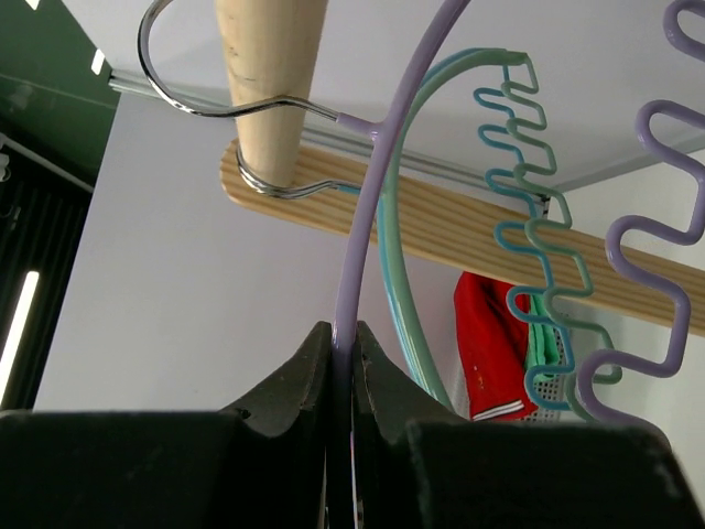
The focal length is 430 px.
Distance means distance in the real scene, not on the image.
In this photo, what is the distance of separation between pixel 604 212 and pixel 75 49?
1.33 meters

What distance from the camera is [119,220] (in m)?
0.83

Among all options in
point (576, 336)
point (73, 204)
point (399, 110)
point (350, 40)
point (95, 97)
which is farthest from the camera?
point (73, 204)

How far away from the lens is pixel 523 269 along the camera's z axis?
0.29m

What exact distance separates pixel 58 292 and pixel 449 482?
3466mm

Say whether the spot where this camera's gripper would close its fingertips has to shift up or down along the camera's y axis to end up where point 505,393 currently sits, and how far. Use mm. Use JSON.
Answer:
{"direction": "down", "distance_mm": 171}

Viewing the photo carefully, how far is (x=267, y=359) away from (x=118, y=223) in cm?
39.6

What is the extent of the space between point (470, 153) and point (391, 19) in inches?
15.65

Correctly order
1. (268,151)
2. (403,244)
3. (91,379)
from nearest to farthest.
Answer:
1. (268,151)
2. (403,244)
3. (91,379)

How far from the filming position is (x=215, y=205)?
869mm

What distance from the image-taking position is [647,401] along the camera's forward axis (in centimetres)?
59.4

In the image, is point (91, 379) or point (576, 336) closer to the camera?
point (576, 336)

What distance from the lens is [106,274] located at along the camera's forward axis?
82.8cm

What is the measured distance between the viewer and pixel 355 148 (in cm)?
92.1

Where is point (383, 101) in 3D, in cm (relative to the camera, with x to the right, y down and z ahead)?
(5.4, -28.4, 73.6)

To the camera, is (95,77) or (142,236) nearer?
(142,236)

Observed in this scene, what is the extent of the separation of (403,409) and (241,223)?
2.772 feet

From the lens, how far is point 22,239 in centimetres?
248.3

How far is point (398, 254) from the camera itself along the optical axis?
8.32 inches

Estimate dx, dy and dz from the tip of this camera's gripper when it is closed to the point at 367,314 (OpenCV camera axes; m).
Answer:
(0.036, 0.080, 0.787)

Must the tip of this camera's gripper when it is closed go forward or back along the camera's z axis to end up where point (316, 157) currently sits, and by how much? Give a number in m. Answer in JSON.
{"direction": "forward", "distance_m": 0.111}

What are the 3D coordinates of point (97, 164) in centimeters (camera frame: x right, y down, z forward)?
(-136.4, -55.3, 228.8)

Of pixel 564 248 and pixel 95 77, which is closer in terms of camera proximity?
pixel 564 248

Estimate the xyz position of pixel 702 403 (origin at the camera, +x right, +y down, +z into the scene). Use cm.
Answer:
(42.7, 16.6, 52.1)

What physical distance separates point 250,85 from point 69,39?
129.8cm

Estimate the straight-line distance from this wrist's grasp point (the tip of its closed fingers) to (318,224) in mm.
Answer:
125

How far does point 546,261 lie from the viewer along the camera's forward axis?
0.932 ft
